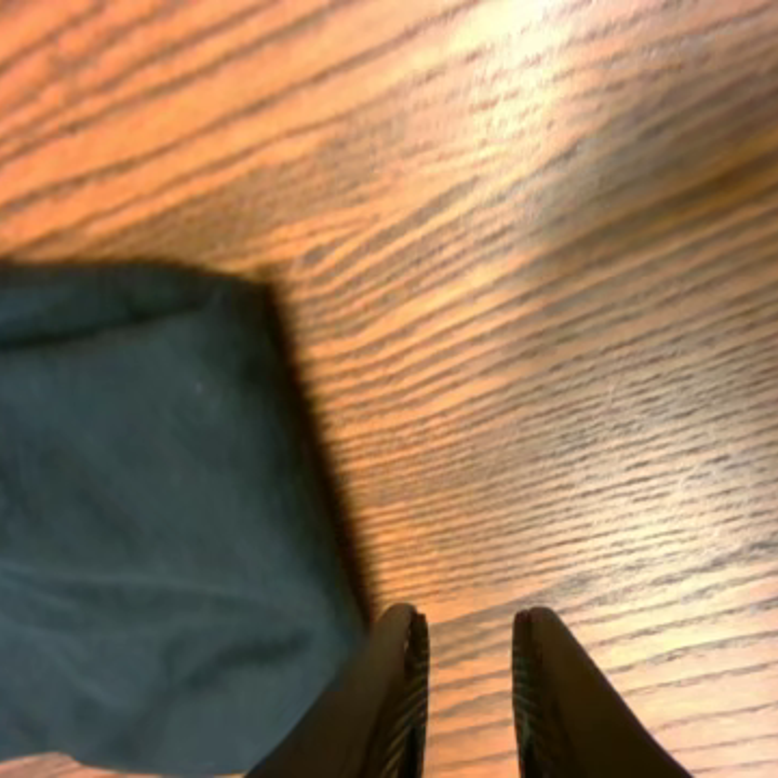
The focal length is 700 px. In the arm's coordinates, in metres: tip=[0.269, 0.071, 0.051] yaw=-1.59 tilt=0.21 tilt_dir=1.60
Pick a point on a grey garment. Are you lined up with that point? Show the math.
Grey garment: at (63, 569)
Where the gripper would land: (530, 428)
Offset right in the image ≈ -0.126 m
Offset up in the image ≈ -0.055 m
Image right, in the arm's axes = (cos(yaw), sin(yaw)) = (cos(-1.59), sin(-1.59)) = (-0.019, -1.000)
Image up, in the arm's axes = (-sin(yaw), cos(yaw)) = (1.000, -0.019)
Move = offset right × image right + offset up × image up = -0.126 × (-0.019, -1.000) + (-0.055) × (1.000, -0.019) = (-0.053, 0.127) m
New position = tip + move = (0.269, 0.071) + (-0.053, 0.127) = (0.216, 0.198) m
Length of the move = √((-0.053)² + 0.127²) = 0.138 m
Lined up (within 0.02 m)? 0.138 ≥ 0.02, so no
